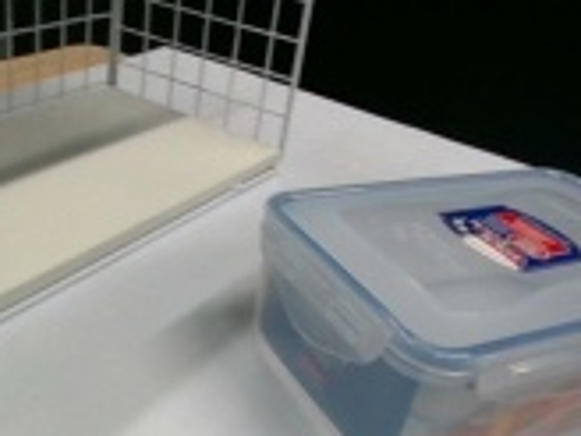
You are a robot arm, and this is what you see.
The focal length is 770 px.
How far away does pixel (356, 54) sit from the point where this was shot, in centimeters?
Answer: 84.9 cm
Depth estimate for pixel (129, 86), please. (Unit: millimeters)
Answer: 610 mm
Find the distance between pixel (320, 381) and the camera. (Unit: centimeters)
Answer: 31.1 cm
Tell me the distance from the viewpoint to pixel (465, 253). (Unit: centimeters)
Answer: 32.0 cm
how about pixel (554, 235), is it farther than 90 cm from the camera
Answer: nope
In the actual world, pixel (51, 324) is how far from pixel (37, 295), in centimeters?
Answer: 1.9 cm
